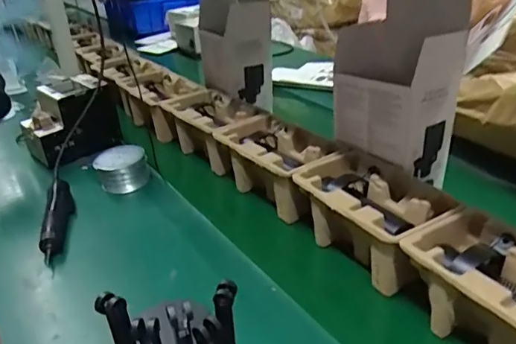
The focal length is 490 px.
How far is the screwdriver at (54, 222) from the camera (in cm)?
87.1
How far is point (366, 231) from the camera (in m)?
0.683
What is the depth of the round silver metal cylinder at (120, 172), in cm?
97.6
